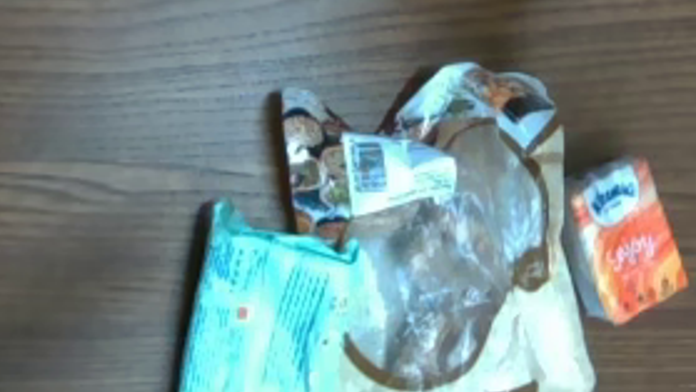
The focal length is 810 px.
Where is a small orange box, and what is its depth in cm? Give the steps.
Position in the image: (627, 265)
Endpoints: (594, 172), (641, 311)
Size in pixels = sqrt((641 - 594)^2 + (311 - 172)^2) = 147 px
Real size: about 7.7 cm
Depth = focal length * real size / size in pixels = 810 * 7.7 / 147 = 42.4 cm
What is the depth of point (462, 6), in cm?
41.8
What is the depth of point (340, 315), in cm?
36.6
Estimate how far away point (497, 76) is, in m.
0.411
